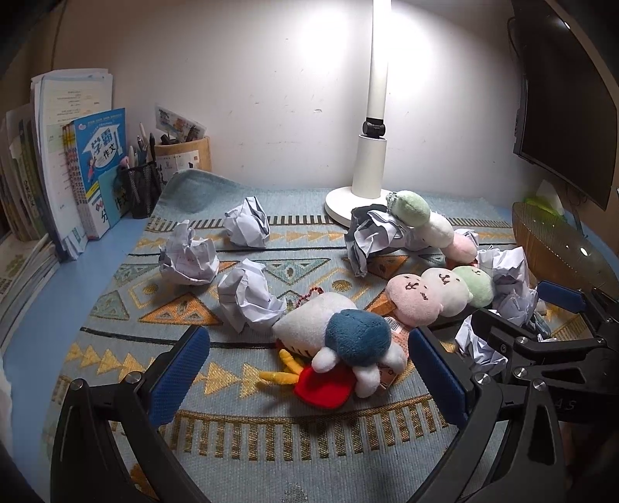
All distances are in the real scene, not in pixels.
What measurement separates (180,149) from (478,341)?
40.7cm

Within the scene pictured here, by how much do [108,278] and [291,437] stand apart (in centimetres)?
26.8

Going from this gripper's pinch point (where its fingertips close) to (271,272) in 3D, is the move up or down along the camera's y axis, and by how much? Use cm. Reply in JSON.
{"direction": "up", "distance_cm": 2.1}

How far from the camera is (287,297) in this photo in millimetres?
210

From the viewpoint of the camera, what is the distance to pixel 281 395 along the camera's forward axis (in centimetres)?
13.6

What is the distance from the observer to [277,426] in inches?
4.63

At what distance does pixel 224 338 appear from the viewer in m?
0.17

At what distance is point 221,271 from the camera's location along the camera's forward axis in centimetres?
23.5

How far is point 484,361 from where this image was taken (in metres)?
0.12

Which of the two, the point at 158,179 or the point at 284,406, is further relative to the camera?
the point at 158,179

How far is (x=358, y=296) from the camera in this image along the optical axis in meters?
0.21

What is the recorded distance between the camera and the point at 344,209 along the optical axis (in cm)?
32.5

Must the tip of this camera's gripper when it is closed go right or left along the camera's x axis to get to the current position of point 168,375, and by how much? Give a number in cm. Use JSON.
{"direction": "left", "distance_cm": 5.0}

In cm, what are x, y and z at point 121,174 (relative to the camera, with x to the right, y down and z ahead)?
(-31.8, -14.4, 29.6)

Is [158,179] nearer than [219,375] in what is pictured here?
No

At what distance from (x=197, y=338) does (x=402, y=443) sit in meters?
0.13

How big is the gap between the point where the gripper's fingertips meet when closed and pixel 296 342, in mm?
21

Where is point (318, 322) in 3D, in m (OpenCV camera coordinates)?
(0.007, 0.038, 0.138)

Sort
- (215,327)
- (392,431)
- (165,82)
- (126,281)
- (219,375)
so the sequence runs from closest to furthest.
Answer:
(392,431), (219,375), (215,327), (126,281), (165,82)

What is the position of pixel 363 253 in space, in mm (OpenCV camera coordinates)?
(53, -5, 221)

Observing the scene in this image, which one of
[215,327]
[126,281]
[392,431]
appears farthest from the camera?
[126,281]

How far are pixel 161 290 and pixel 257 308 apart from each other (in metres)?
0.12

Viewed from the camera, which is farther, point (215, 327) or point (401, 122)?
point (401, 122)

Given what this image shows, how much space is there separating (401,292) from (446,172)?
1.282 ft

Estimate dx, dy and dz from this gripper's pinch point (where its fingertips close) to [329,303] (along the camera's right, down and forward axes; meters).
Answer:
(0.014, -0.006, 0.021)

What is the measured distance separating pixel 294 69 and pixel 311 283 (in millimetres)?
342

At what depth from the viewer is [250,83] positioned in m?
0.31
